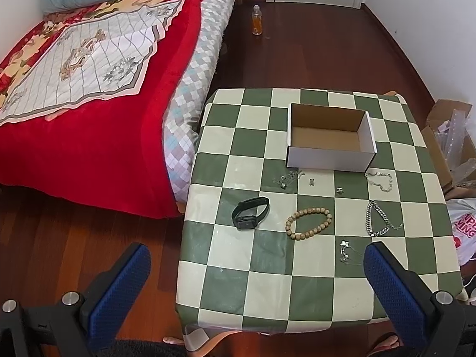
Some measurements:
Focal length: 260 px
- If you start at the open cardboard box at column 330, row 152 and move toward the black wristband in the picture, do you go down or up?
- Down
- Would a 3 centimetres gap between the fingers be too small for the black wristband?
- Yes
- To be horizontally centred in the wrist-camera photo, does the open cardboard box at column 330, row 152 need to move right or left?
- Left
- To place the black wristband at the open cardboard box at column 330, row 152, which direction across the image would it travel, left or right?
- Right
